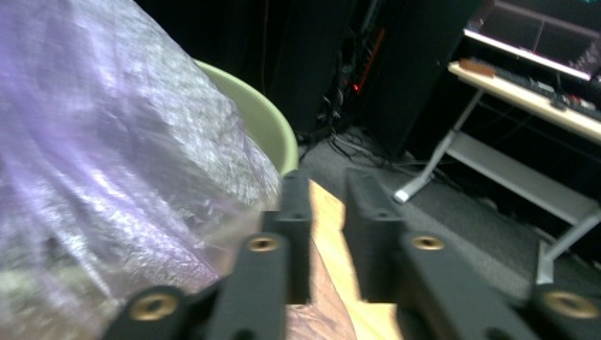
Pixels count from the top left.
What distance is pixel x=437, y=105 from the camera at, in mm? Looks like 1761 mm.
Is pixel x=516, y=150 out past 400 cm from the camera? Nope
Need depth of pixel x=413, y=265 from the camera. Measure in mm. Pixel x=413, y=265 sits about 63 mm away.
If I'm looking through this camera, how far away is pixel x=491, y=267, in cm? Somewhere near 146.3 cm.
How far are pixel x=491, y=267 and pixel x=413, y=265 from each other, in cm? My estimate is 171.8 cm.
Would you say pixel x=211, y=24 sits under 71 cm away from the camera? Nope
